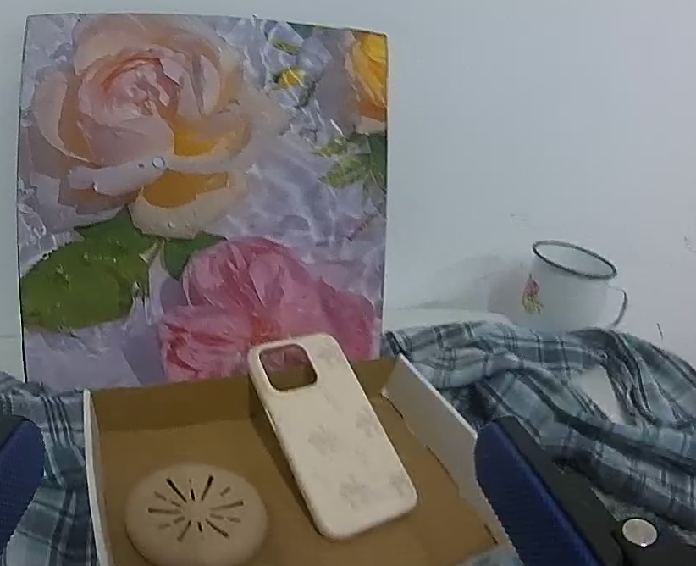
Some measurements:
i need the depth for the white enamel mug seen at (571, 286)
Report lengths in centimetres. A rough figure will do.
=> Approx. 53 centimetres.
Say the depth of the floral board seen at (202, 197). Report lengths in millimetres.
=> Approx. 380 millimetres.
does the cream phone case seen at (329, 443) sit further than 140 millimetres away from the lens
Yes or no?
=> Yes.
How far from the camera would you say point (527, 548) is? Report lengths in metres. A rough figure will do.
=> Approx. 0.09 metres.
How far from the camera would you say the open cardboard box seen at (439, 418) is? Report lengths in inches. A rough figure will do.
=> Approx. 15 inches.
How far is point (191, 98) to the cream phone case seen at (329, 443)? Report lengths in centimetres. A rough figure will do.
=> Approx. 27 centimetres.
